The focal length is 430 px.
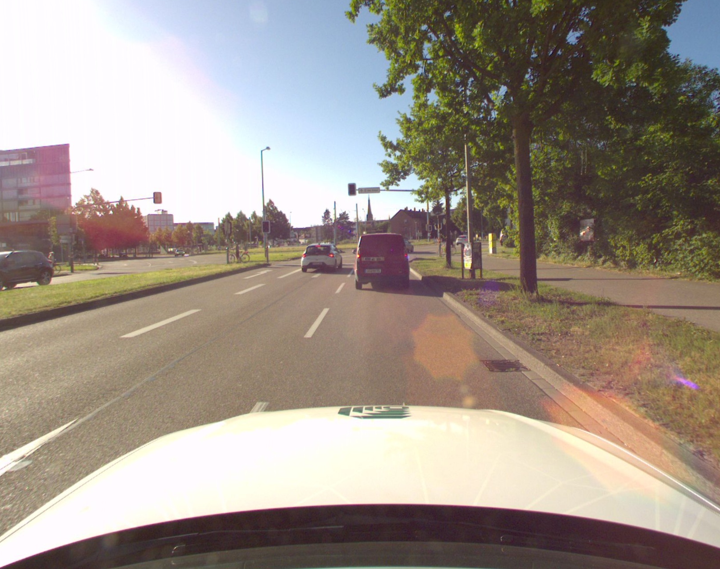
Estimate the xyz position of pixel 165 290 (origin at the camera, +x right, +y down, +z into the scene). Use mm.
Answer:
(-6634, 148, 15002)

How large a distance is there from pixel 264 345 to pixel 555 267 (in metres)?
13.5

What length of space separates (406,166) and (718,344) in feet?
47.0

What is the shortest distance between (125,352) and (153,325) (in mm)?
2149

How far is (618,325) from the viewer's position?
6.69 meters

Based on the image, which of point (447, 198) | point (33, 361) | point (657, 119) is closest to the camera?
point (33, 361)

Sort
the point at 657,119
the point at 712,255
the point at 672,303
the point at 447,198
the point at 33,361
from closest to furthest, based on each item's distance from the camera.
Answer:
the point at 33,361
the point at 672,303
the point at 657,119
the point at 712,255
the point at 447,198

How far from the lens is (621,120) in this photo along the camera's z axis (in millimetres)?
8276

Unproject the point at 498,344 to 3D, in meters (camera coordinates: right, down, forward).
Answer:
(2.02, 0.84, 6.40)

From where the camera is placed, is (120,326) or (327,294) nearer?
(120,326)

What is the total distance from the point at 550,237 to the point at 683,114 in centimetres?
1209

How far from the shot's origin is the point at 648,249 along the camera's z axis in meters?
12.4

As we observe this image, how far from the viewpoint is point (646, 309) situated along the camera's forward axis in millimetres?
7394

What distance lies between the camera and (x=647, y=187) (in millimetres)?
11279

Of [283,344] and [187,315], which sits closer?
[283,344]

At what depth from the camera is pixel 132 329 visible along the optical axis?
26.5 ft

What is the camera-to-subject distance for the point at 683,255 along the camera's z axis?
418 inches

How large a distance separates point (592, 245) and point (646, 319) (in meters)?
10.8

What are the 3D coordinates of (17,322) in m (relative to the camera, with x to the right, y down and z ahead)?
(-6.84, 0.71, 8.89)

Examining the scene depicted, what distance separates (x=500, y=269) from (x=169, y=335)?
1363 centimetres

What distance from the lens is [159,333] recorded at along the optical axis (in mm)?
7647

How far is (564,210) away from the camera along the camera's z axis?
18.4 meters
